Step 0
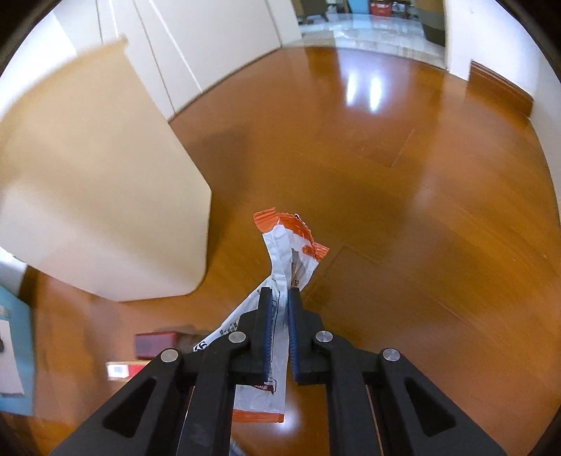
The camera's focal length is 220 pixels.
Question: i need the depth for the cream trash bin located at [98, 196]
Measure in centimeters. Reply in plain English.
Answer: The cream trash bin located at [98, 196] sits 11.8cm from the camera.

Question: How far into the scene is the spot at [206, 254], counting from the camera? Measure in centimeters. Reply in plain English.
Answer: Measured from the camera, the spot at [206, 254] is 25.6cm away.

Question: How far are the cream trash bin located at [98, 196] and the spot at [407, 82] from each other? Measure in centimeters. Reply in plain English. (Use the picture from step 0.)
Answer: The Euclidean distance from the cream trash bin located at [98, 196] to the spot at [407, 82] measures 61.7cm.

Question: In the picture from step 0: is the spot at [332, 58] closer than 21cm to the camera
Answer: No.

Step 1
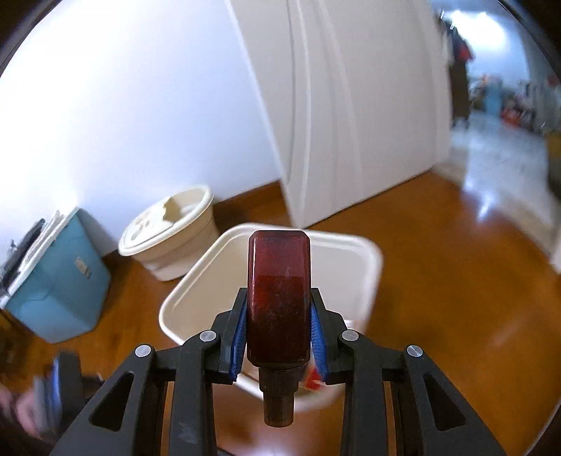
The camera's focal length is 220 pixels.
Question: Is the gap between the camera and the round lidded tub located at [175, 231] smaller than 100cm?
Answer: Yes.

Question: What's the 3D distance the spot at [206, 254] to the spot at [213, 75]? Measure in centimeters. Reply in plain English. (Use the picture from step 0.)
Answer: As the crow flies, the spot at [206, 254] to the spot at [213, 75] is 70.9cm.

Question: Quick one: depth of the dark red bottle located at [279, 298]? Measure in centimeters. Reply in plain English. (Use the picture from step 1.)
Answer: Relative to the camera, the dark red bottle located at [279, 298] sits at a depth of 10.2cm.

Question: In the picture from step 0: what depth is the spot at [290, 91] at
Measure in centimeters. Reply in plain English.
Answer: The z-distance from the camera to the spot at [290, 91] is 41.4cm.

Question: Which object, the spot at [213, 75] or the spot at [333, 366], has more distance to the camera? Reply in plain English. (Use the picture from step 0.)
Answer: Between the spot at [213, 75] and the spot at [333, 366], the more distant from the lens is the spot at [213, 75].

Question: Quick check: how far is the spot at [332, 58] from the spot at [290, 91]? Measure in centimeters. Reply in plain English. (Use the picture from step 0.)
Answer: The spot at [332, 58] and the spot at [290, 91] sit about 30.1cm from each other.

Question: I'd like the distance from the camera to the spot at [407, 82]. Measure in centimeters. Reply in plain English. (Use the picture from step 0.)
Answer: The camera is separated from the spot at [407, 82] by 34.9cm.

